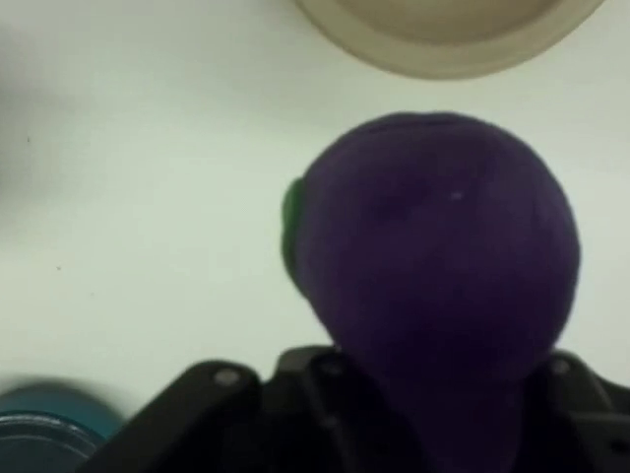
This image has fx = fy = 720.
In the real world, how wide is the eggplant plush toy @ (432, 236) (inches)? Approximately 1.9 inches.
